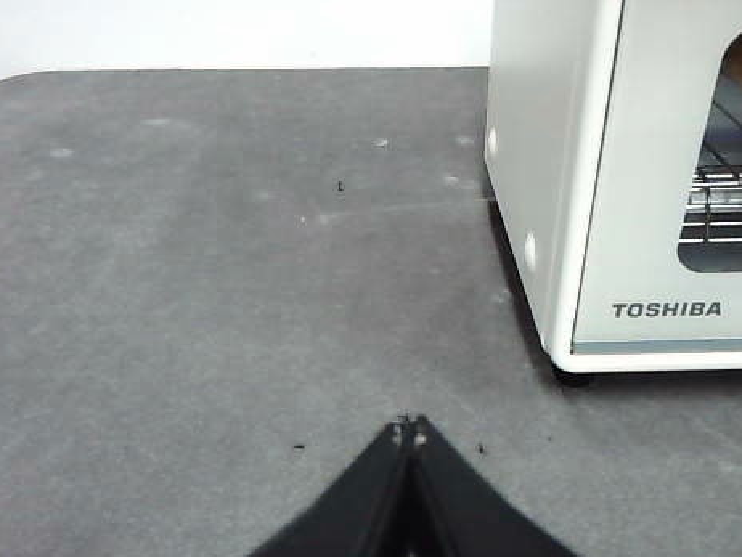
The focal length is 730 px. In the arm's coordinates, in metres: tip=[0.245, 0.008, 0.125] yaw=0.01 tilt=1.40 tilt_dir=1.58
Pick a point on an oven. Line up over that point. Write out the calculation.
Oven: pixel (684, 148)
Spot straight below the gripper: below the image
Offset right in the image: about 0.087 m
Offset up in the image: about 0.134 m
Image right, in the arm's axes = (cos(yaw), sin(yaw)) = (cos(0.01), sin(0.01)) = (1.000, 0.010)
Image up, in the arm's axes = (-sin(yaw), cos(yaw)) = (-0.010, 1.000)
Move = offset right * image right + offset up * image up = 0.087 * (1.000, 0.010) + 0.134 * (-0.010, 1.000) = (0.086, 0.135) m
Goal = tip + move = (0.245, 0.008) + (0.086, 0.135) = (0.331, 0.143) m
Length of the move = sqrt(0.086^2 + 0.135^2) = 0.160 m
Lined up before the move (within 0.02 m)? 0.160 >= 0.02, so no
